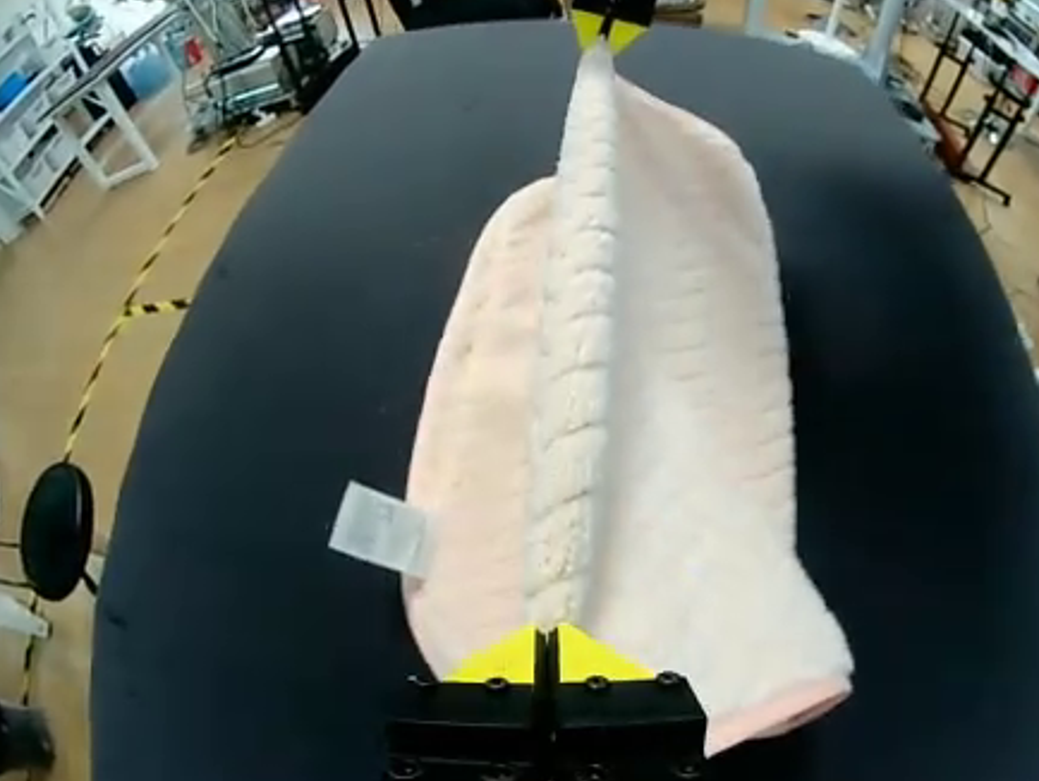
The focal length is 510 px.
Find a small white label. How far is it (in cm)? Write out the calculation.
Pixel: (381, 528)
Edges: (373, 564), (399, 499)
Size in the image = √((399 − 373)² + (564 − 499)²) = 70 px
Real size ≈ 3.4 cm
Distance = focal length × real size / size in the image = 510 × 3.4 / 70 = 24.8 cm
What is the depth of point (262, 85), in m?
1.552
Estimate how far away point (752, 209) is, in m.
0.225
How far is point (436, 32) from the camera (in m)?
0.489
